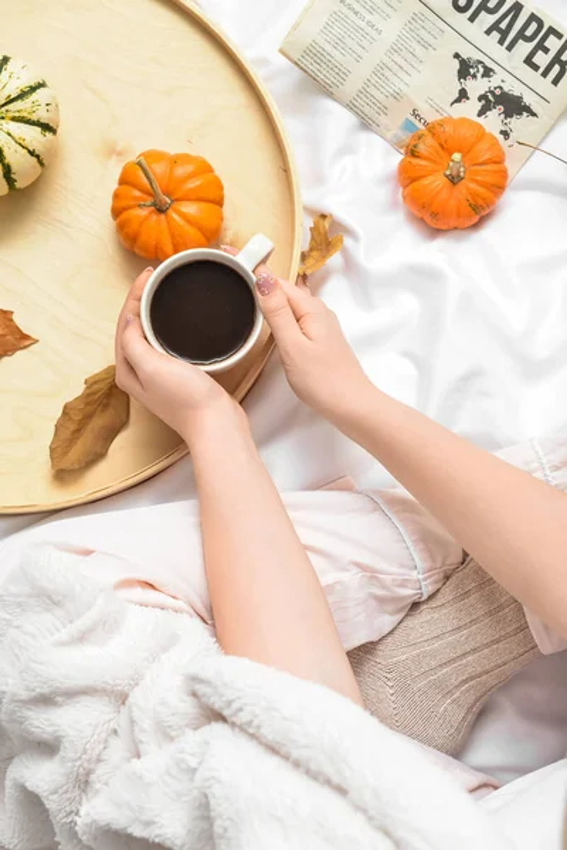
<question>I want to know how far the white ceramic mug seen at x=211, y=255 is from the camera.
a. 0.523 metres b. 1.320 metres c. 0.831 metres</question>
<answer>c. 0.831 metres</answer>
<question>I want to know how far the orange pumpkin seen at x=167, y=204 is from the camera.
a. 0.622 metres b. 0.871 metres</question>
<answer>b. 0.871 metres</answer>
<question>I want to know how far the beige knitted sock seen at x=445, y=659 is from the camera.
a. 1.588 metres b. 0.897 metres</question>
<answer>b. 0.897 metres</answer>
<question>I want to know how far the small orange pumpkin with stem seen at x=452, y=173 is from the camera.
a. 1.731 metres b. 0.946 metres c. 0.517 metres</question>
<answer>b. 0.946 metres</answer>
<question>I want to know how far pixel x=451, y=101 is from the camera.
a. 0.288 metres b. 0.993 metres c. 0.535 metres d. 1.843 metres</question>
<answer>b. 0.993 metres</answer>
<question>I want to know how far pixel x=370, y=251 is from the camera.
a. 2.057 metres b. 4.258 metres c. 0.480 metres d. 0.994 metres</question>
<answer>d. 0.994 metres</answer>
